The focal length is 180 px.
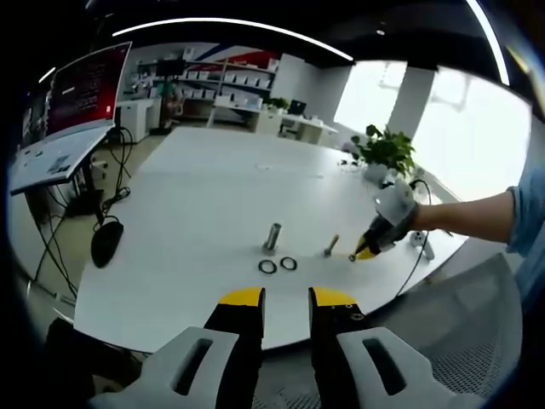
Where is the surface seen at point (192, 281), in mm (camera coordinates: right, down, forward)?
(-153, 125, 256)

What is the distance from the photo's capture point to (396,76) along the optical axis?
221.0 cm

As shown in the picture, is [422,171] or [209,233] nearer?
[209,233]

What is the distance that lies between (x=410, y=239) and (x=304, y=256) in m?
0.451

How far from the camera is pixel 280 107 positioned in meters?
3.223

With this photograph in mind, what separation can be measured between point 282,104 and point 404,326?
3717mm

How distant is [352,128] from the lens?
349.8cm

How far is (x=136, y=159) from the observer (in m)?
1.972

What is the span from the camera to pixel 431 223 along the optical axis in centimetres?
26.7

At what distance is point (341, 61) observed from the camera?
3.613 m

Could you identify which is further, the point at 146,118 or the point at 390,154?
the point at 146,118

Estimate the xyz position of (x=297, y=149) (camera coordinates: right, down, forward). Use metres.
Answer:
(0.084, -0.354, 1.075)

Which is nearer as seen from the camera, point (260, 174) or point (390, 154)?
point (260, 174)

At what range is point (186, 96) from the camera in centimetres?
405.9

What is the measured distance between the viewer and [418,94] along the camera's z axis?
5.997 feet

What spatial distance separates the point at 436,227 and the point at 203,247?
0.467 meters

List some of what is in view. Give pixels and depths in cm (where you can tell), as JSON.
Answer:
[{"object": "small stud", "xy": [331, 245], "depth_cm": 39.0}, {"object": "monitor", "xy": [80, 90]}, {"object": "big stud", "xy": [272, 236], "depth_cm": 34.0}, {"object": "cable", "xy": [419, 255]}, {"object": "potted plant", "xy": [387, 152], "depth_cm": 86.9}]

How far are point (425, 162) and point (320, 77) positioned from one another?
14.530 feet
